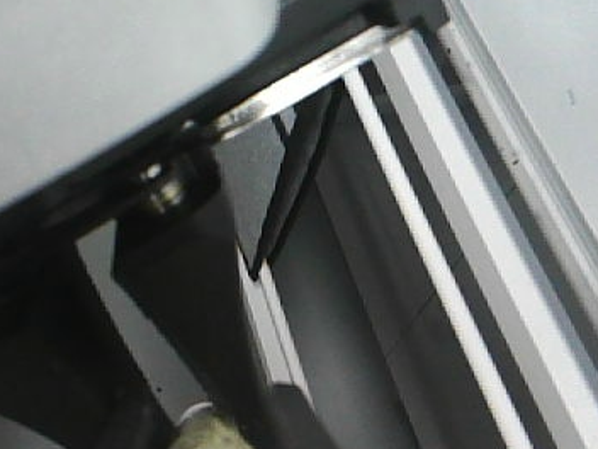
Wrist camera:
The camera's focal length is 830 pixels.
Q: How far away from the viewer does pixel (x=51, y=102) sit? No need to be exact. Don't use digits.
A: Seven centimetres.
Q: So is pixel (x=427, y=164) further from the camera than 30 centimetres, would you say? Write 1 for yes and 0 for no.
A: 1
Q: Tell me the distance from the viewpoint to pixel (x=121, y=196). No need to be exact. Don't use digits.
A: Thirteen centimetres.
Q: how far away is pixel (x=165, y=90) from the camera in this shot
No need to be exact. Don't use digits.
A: Eight centimetres.
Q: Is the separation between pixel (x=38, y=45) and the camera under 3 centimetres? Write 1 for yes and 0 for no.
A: 0
